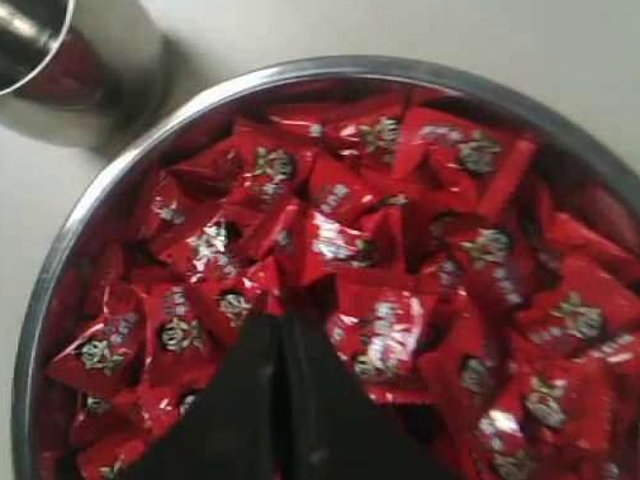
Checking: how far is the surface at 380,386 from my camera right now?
around 7.9 in
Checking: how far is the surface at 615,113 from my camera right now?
around 8.9 in
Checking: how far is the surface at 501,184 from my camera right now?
around 7.8 in
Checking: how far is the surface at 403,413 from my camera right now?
around 8.5 in
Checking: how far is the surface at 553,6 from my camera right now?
around 9.2 in
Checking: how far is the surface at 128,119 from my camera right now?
around 9.6 in
